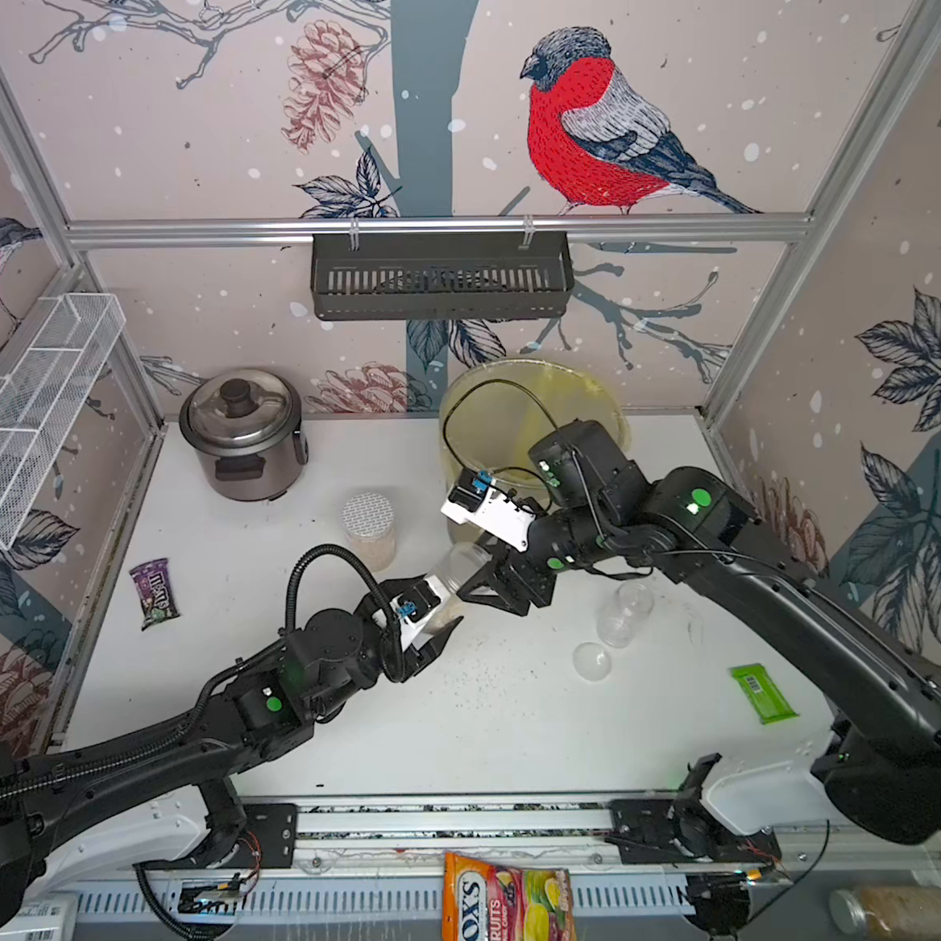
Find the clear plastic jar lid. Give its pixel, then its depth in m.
(590, 660), 0.908 m
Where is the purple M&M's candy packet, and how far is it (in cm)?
(157, 604), 94.7 cm
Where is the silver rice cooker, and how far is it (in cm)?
(242, 425), 98.7 cm
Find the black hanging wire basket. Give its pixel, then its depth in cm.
(404, 275), 108.0 cm
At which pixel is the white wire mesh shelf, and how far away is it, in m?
(80, 326), 0.947 m
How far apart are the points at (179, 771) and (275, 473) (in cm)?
63.5
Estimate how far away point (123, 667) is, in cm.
90.7
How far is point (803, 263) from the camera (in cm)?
97.2
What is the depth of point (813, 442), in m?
0.94
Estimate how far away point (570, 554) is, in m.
0.55
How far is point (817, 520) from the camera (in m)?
0.95
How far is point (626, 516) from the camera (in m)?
0.49
